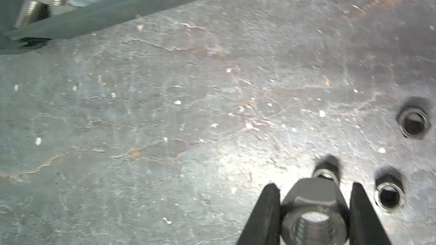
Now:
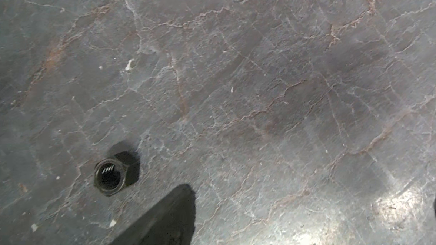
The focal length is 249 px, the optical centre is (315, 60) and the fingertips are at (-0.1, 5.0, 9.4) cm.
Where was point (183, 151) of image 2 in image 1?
out of view
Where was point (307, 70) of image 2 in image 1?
out of view
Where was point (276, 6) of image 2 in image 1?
out of view
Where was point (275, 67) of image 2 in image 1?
out of view
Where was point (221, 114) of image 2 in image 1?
out of view
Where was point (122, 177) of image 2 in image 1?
[424, 131]
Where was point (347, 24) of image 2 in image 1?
out of view
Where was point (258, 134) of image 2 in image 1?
out of view
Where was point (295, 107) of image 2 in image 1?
out of view
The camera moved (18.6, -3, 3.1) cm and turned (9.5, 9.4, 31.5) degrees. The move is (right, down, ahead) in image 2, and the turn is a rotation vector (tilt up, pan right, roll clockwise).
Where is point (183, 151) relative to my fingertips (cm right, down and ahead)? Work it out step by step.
Same point in image 1: out of view, so can't triangulate
Estimated depth ≈ 16.1 cm
Right of the camera ≈ -8.5 cm
Down from the camera ≈ 5.6 cm
From the fingertips = (right, down, depth) - fingertips = (-8.5, 5.6, 16.1) - (-0.1, 5.0, 9.4) = (-8.4, 0.6, 6.7) cm
If I closed now, would that point be between the fingertips? no
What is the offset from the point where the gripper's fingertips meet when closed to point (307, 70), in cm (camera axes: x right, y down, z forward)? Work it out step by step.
Same point in image 1: out of view, so can't triangulate
Estimated depth ≈ 16.2 cm
Right of the camera = (x - centre x) * depth / focal length = (307 - 315) * 16.2 / 249 = -0.5 cm
Down from the camera = (y - centre y) * depth / focal length = (70 - 60) * 16.2 / 249 = 0.7 cm
From the fingertips = (right, down, depth) - fingertips = (-0.5, 0.7, 16.2) - (-0.1, 5.0, 9.4) = (-0.4, -4.3, 6.8) cm
If I closed now, would that point be between the fingertips? no
